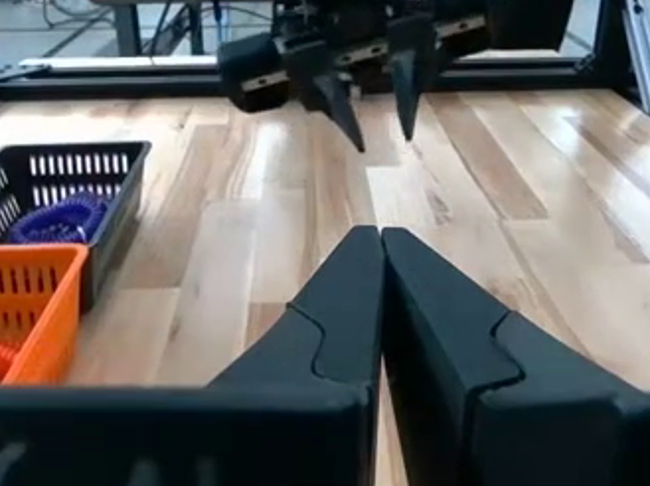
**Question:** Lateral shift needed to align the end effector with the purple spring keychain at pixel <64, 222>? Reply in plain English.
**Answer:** Taken left-right from the claw, the purple spring keychain at pixel <64, 222> is located 0.199 metres left.

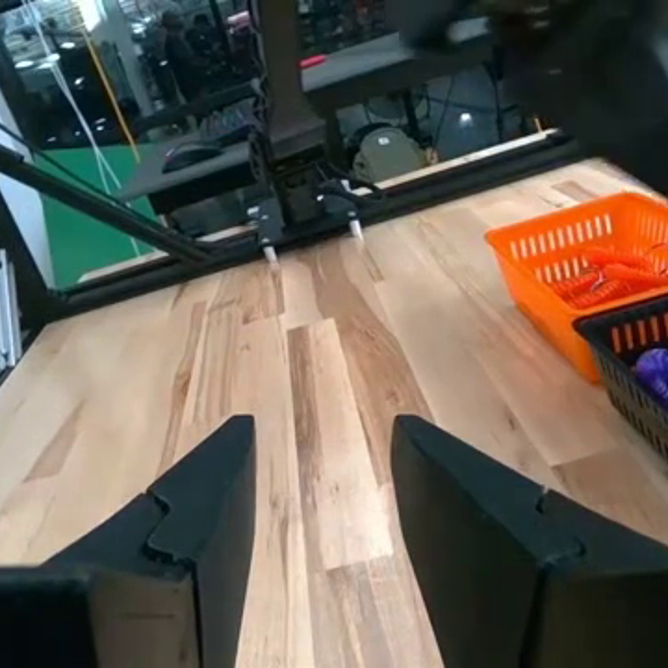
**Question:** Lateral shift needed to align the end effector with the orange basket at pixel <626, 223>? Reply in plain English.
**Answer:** Taken left-right from the claw, the orange basket at pixel <626, 223> is located 0.244 metres right.

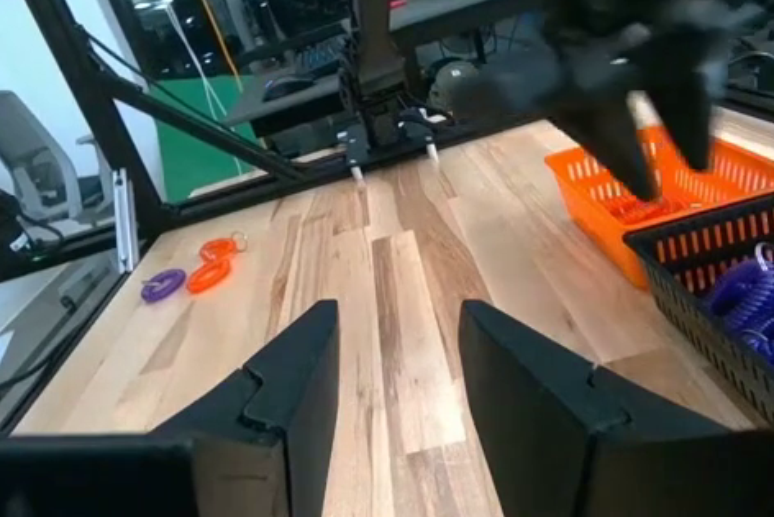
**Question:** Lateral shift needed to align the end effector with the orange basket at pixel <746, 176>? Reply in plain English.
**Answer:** Taken left-right from the claw, the orange basket at pixel <746, 176> is located 0.253 metres right.

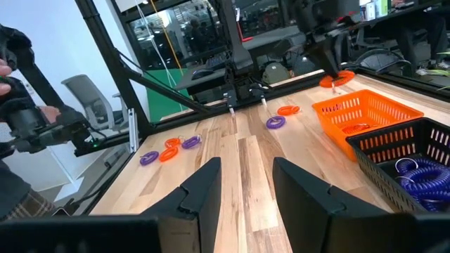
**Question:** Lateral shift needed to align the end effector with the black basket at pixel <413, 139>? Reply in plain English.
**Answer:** Taken left-right from the claw, the black basket at pixel <413, 139> is located 0.245 metres right.

